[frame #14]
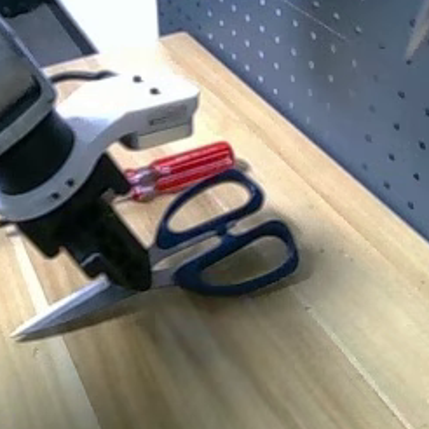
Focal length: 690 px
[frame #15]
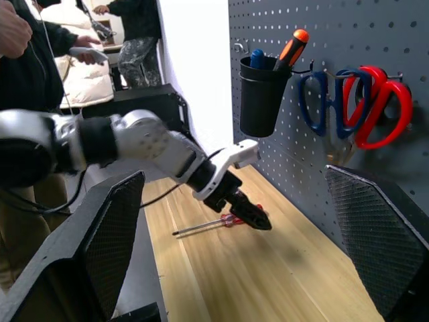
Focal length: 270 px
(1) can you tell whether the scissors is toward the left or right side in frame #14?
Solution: Left.
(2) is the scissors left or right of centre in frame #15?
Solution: Right.
